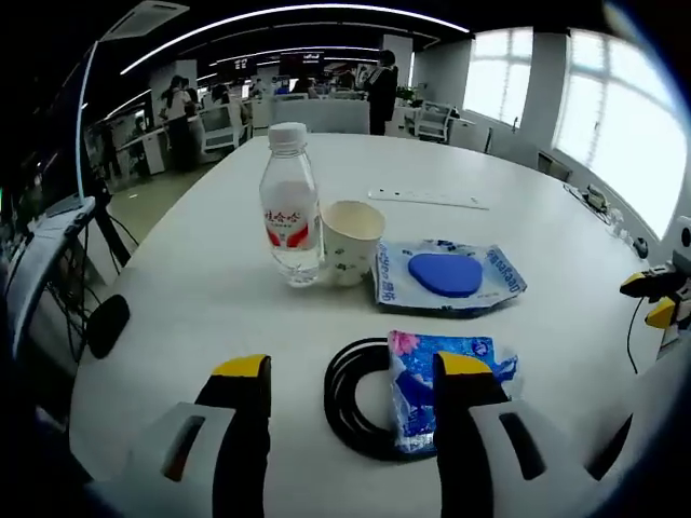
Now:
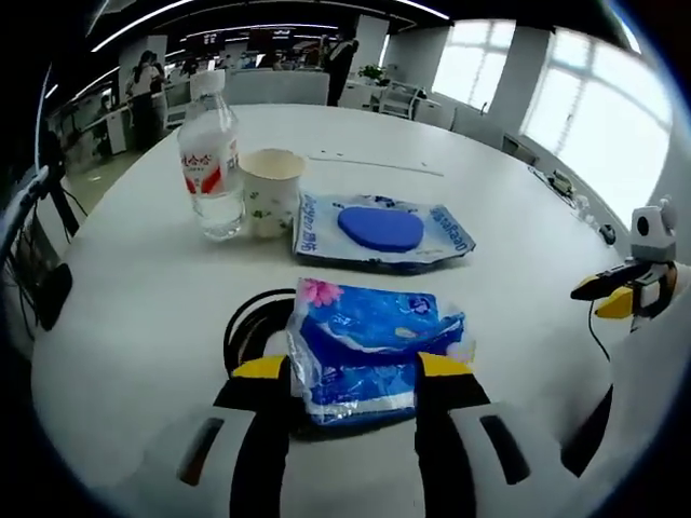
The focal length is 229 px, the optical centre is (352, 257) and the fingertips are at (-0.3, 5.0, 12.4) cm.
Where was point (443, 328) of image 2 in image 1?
[500, 369]
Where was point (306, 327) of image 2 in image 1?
[399, 375]
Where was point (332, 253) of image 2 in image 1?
[409, 301]
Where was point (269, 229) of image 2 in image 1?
[350, 279]
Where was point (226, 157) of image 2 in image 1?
[313, 215]
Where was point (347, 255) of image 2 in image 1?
[421, 303]
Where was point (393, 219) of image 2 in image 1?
[456, 264]
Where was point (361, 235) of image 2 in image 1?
[431, 283]
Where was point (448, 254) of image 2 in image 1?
[504, 296]
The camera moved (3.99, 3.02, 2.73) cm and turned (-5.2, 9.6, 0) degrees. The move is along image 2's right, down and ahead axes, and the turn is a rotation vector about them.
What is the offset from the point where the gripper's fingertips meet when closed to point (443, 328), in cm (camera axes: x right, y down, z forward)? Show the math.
Match in image 1: (500, 369)
Lens distortion: too large to triangulate
Depth by eye ≈ 16.0 cm
Right of the camera ≈ 7.0 cm
Down from the camera ≈ 5.5 cm
Offset = (right, down, depth) - fingertips = (7.0, 5.5, 16.0) - (-0.3, 5.0, 12.4) = (7.3, 0.5, 3.6) cm
Between the fingers? no
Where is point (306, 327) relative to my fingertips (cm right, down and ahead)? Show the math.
Match in image 1: (399, 375)
Lens distortion: too large to triangulate
Depth by eye ≈ 13.8 cm
Right of the camera ≈ -2.9 cm
Down from the camera ≈ 4.5 cm
Offset = (right, down, depth) - fingertips = (-2.9, 4.5, 13.8) - (-0.3, 5.0, 12.4) = (-2.6, -0.5, 1.4) cm
Between the fingers? maybe
